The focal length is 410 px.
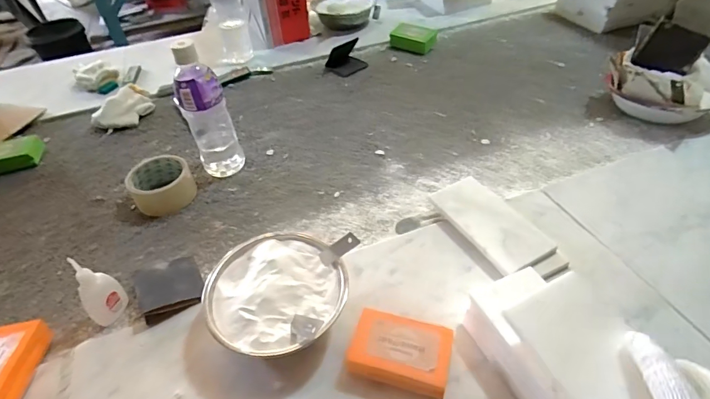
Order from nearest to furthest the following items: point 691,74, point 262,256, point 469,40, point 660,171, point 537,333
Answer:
point 537,333 < point 262,256 < point 660,171 < point 691,74 < point 469,40

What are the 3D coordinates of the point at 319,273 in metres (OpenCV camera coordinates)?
(-0.038, 0.080, 0.443)

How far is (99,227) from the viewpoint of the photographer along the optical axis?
577mm

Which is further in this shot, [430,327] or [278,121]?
[278,121]

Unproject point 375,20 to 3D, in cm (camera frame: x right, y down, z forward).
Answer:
(5.2, -47.4, 107.9)

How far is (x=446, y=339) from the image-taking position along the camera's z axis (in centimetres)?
39.6

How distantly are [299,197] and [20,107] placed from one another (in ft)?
2.152

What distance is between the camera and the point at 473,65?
34.40 inches

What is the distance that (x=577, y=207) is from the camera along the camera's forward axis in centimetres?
56.2

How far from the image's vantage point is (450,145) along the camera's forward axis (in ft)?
2.221

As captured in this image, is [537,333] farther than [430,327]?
No

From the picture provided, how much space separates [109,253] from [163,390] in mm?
237

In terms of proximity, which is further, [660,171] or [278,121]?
[278,121]

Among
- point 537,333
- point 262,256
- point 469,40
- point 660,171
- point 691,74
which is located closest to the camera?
point 537,333

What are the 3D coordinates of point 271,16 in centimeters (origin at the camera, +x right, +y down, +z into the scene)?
(-19.4, -42.4, 93.6)

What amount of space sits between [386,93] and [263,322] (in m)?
0.555

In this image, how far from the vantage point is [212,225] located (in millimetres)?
573

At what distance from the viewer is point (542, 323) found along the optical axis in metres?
0.336

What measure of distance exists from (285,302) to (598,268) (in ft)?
1.177

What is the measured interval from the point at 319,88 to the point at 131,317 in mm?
558

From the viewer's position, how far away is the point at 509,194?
586 millimetres

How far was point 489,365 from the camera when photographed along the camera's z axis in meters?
0.405

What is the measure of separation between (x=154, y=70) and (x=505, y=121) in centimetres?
78.0
